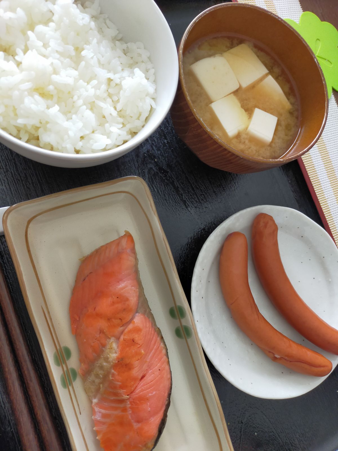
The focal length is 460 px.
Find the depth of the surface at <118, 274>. 29.0 centimetres
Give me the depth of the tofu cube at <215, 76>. 30.3 centimetres
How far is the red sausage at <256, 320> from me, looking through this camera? 31.0 centimetres
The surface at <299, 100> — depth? 32.0 centimetres
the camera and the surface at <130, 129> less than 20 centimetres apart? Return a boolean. false
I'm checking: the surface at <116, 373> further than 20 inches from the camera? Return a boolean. false
